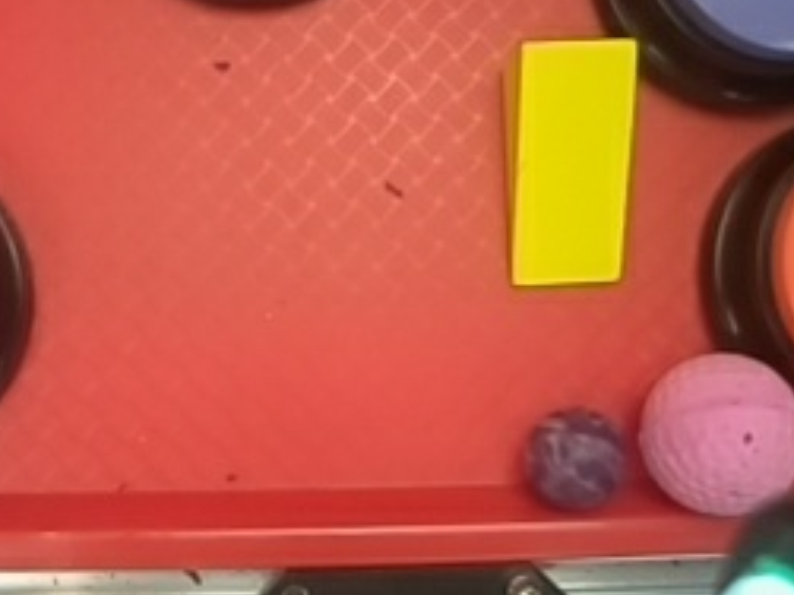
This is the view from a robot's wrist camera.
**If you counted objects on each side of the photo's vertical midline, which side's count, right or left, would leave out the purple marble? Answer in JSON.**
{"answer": "left"}

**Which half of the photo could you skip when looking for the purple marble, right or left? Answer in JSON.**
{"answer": "left"}

